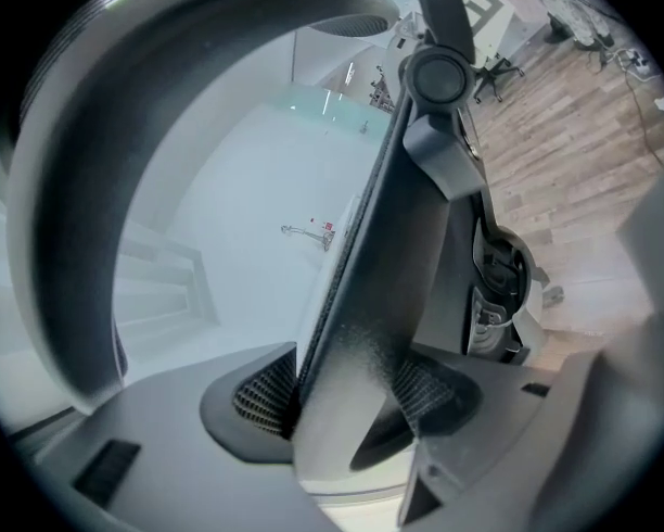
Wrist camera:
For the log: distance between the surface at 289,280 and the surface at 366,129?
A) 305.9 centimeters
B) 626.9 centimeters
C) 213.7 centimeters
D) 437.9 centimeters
C
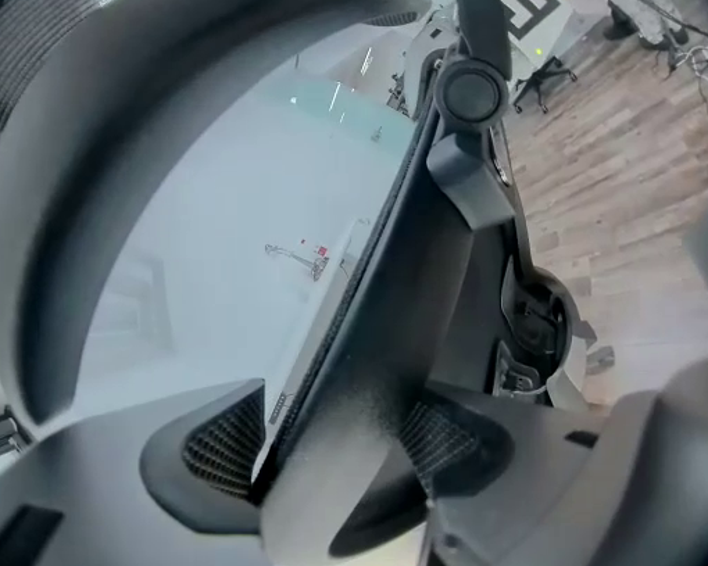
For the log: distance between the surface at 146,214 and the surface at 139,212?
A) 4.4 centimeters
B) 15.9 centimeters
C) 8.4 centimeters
C
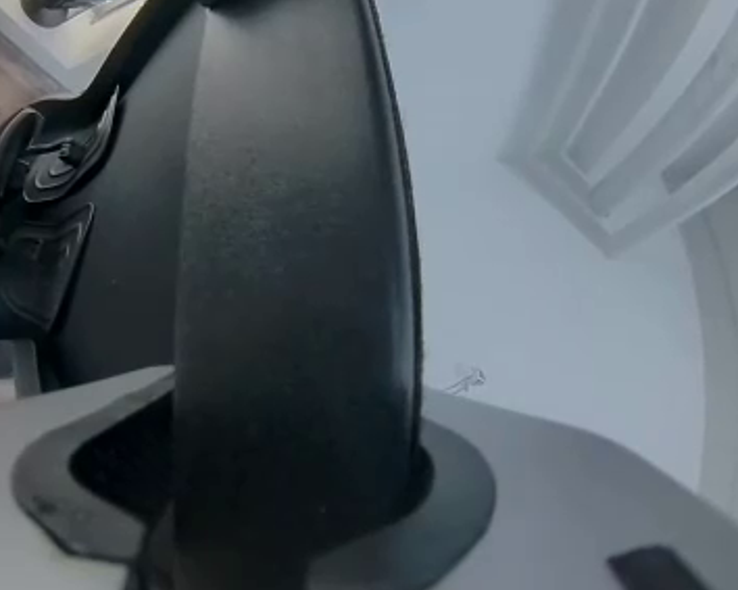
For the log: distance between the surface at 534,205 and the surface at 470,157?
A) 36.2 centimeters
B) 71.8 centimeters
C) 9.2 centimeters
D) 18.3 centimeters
A
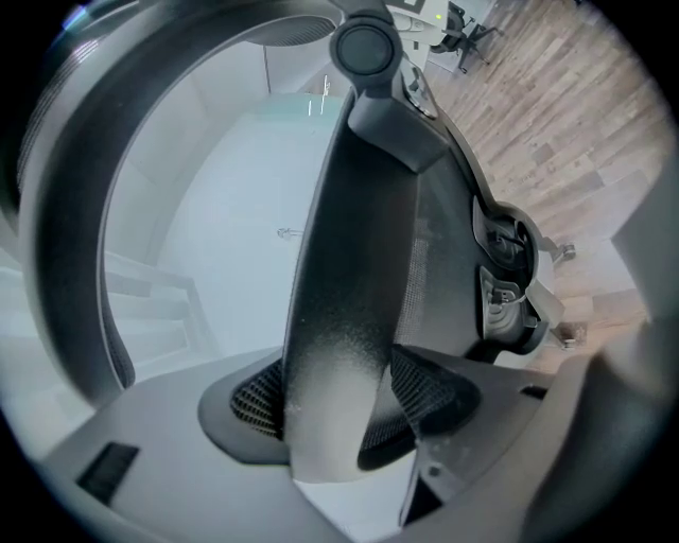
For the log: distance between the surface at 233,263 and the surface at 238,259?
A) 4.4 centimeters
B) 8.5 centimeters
A
